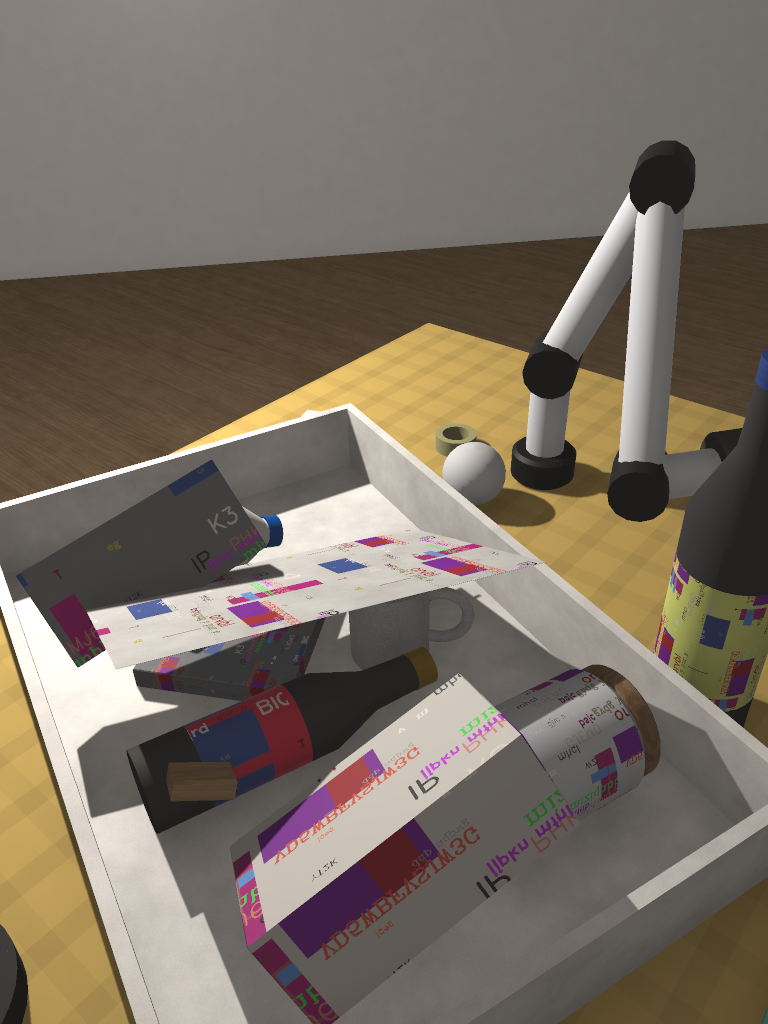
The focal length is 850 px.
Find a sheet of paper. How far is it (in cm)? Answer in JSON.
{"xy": [294, 592], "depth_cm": 60.8}
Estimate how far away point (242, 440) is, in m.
0.889
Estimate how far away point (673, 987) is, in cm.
49.9
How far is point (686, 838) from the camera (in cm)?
57.6
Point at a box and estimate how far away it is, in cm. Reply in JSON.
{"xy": [143, 556], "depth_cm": 65.3}
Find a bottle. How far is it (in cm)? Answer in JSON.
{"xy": [273, 731], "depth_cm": 59.0}
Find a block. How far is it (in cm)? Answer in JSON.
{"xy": [201, 781], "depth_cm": 54.1}
